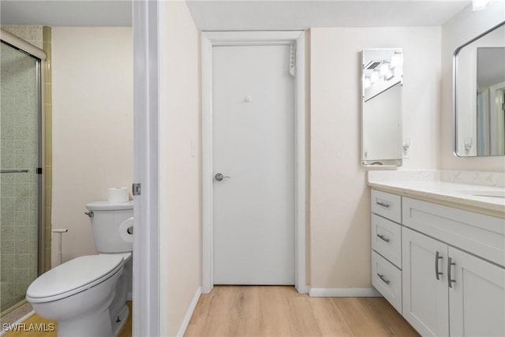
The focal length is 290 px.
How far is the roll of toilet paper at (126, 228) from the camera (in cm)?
184.4
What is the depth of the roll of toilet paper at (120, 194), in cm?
206.1
